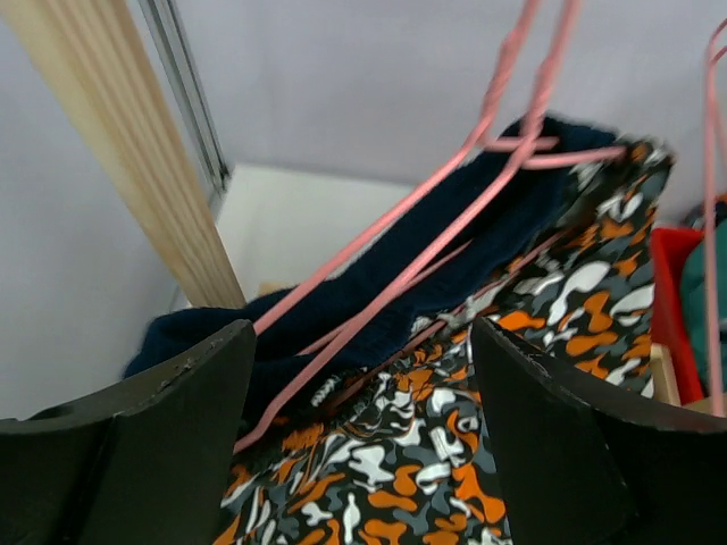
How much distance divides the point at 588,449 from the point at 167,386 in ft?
0.258

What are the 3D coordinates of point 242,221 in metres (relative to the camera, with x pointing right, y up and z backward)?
(-0.206, 0.089, -0.731)

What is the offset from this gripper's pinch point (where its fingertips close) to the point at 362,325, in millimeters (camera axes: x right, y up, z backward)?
(0, -5, -59)

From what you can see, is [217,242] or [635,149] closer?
[635,149]

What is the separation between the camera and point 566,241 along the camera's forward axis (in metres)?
0.263

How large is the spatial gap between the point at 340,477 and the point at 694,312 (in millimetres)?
519

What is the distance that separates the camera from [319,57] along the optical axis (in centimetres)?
58.4

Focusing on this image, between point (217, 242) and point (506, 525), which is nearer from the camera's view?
point (217, 242)

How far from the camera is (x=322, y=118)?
2.223ft

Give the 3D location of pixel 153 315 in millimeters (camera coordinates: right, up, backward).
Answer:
(-320, -58, -661)

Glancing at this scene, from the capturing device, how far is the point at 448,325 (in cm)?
23.6

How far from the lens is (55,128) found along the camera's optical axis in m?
0.411

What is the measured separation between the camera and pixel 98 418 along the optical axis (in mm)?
68

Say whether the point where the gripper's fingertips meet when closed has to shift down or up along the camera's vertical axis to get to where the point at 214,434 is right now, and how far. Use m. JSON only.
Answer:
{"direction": "down", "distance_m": 0.022}

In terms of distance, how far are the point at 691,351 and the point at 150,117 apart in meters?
0.680

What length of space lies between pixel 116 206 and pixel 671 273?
2.501ft

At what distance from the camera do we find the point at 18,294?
1.317 feet

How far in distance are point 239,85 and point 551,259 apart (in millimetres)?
552

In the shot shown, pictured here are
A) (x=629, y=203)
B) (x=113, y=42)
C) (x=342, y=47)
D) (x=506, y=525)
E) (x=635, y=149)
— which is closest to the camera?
(x=113, y=42)

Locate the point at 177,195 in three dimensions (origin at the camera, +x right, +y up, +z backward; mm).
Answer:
(-112, 48, -262)

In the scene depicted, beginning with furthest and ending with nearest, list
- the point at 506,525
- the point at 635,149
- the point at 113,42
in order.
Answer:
1. the point at 506,525
2. the point at 635,149
3. the point at 113,42

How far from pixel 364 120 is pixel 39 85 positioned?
0.409 m

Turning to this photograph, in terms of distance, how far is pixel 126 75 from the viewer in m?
0.198

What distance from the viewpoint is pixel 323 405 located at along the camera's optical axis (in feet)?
0.649

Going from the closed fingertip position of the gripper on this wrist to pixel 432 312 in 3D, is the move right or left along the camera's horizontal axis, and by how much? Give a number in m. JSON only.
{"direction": "right", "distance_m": 0.035}

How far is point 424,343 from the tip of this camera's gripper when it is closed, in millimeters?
88
